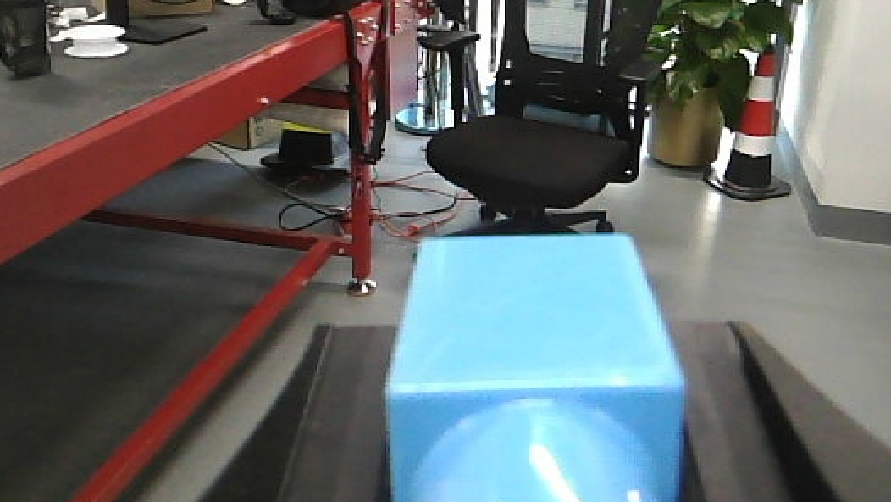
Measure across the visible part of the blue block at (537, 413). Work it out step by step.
Physical span ≈ 2.9 cm
Endpoints: (388, 418), (685, 410)
Span in pixels = √((685 − 388)² + (418 − 410)²) = 297 px
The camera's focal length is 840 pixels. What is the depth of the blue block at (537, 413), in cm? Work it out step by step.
Distance from the camera = focal length × physical span ÷ span in pixels = 840 × 2.9 ÷ 297 = 8.2 cm
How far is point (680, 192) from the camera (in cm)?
289.9
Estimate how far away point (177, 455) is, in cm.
161.6
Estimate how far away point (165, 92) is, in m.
1.38
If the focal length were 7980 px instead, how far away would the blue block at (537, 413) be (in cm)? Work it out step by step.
Distance from the camera = focal length × physical span ÷ span in pixels = 7980 × 2.9 ÷ 297 = 77.9 cm
